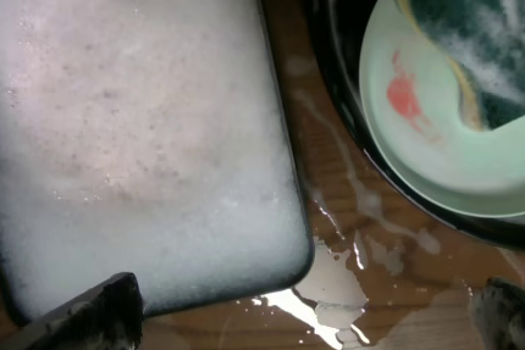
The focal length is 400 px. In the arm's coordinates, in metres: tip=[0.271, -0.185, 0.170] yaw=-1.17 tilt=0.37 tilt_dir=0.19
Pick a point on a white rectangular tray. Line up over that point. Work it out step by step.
White rectangular tray: at (112, 120)
Where the gripper would land: (290, 189)
Offset right in the picture ≈ -0.109 m
Offset up in the picture ≈ 0.040 m
Picture right, in the arm's axes = (cos(yaw), sin(yaw)) = (cos(-1.17), sin(-1.17)) = (0.390, -0.921)
Picture up, in the arm's axes = (-sin(yaw), cos(yaw)) = (0.921, 0.390)
Move = offset right × picture right + offset up × picture up = -0.109 × (0.390, -0.921) + 0.040 × (0.921, 0.390) = (-0.006, 0.116) m
New position = tip + move = (0.271, -0.185) + (-0.006, 0.116) = (0.265, -0.069) m
Length of the move = √((-0.006)² + 0.116²) = 0.116 m
Lined up before the move (within 0.02 m)? 0.116 ≥ 0.02, so no
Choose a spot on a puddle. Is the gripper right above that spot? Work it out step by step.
Puddle: at (332, 290)
Where the gripper would land: (290, 189)
Offset right in the picture ≈ 0.032 m
Offset up in the picture ≈ -0.080 m
Picture right, in the arm's axes = (cos(yaw), sin(yaw)) = (cos(-1.17), sin(-1.17)) = (0.390, -0.921)
Picture up, in the arm's axes = (-sin(yaw), cos(yaw)) = (0.921, 0.390)
Move = offset right × picture right + offset up × picture up = 0.032 × (0.390, -0.921) + (-0.080) × (0.921, 0.390) = (-0.061, -0.061) m
New position = tip + move = (0.271, -0.185) + (-0.061, -0.061) = (0.210, -0.246) m
Length of the move = √((-0.061)² + (-0.061)²) = 0.086 m
Lined up (within 0.02 m)? 0.086 ≥ 0.02, so no
